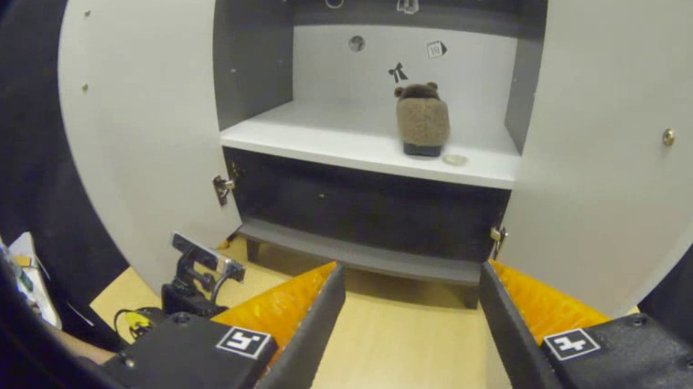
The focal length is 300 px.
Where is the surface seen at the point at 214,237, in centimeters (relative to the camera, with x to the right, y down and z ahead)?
(-24.0, 9.3, 48.5)

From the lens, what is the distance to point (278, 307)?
11.0 cm

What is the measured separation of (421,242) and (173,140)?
44.1cm

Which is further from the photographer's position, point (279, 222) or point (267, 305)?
point (279, 222)

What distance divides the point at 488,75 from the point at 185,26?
0.560m

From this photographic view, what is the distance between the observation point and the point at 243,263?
23.30 inches

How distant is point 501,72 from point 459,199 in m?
0.313

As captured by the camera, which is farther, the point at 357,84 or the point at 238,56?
the point at 357,84

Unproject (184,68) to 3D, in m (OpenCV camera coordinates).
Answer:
(-0.257, -0.194, 0.351)

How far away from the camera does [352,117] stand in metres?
0.557

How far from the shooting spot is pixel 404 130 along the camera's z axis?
1.244 ft

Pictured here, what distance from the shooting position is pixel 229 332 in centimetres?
8.0

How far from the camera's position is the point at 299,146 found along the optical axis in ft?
1.437

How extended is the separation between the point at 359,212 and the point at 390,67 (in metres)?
0.342

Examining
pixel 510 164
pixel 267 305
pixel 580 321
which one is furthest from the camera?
pixel 510 164

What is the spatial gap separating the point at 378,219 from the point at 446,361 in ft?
1.037

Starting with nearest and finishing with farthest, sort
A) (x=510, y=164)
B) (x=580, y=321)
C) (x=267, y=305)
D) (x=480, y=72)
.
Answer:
1. (x=580, y=321)
2. (x=267, y=305)
3. (x=510, y=164)
4. (x=480, y=72)

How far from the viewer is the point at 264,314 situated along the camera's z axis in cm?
10.4

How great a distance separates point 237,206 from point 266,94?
264mm

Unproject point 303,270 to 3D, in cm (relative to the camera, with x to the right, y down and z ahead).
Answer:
(-9.2, 17.6, 57.8)

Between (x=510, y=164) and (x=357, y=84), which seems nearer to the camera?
(x=510, y=164)

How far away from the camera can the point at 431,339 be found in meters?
0.424

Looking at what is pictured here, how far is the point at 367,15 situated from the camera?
1.645 feet
